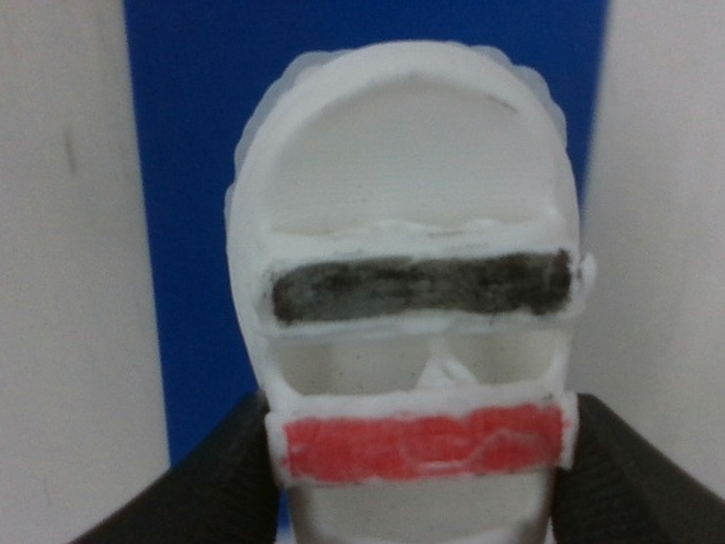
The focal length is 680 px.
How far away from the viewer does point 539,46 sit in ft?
0.50

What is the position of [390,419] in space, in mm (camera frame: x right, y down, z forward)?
(4, 21, 97)

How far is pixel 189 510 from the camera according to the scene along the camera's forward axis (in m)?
0.08

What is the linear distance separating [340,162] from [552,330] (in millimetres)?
42

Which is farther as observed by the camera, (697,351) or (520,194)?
(697,351)

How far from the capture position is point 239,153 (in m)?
0.15

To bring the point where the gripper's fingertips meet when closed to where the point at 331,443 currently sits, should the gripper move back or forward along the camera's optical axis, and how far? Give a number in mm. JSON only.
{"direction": "back", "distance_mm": 20}

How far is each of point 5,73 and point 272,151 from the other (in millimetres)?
75

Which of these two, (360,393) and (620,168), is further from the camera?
(620,168)

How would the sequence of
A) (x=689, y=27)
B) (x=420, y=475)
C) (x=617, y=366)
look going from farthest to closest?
(x=617, y=366) > (x=689, y=27) > (x=420, y=475)

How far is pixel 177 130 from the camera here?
0.481 feet

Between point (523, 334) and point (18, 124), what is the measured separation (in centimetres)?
11.1

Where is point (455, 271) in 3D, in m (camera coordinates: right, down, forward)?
(0.013, 0.000, 0.097)

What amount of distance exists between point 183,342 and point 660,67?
12.9 centimetres

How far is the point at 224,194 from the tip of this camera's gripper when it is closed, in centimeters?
7.2

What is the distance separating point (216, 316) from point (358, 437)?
2.93 inches

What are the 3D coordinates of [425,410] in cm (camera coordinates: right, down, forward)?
(0.9, 2.0, 9.7)

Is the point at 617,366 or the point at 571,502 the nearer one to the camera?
the point at 571,502

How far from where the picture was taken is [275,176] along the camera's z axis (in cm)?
9.9

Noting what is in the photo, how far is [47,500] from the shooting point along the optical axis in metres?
0.17

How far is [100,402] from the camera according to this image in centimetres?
16.6

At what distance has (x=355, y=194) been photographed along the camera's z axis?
0.10 m

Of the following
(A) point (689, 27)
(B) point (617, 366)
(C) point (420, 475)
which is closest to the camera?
(C) point (420, 475)

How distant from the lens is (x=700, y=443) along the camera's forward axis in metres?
0.20

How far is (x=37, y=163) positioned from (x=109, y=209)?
0.055 ft

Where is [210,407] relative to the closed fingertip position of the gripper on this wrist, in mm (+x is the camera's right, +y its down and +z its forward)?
(-46, 1, 51)

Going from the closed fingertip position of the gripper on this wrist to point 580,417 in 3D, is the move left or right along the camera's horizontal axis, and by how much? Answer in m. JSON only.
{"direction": "right", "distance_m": 0.026}
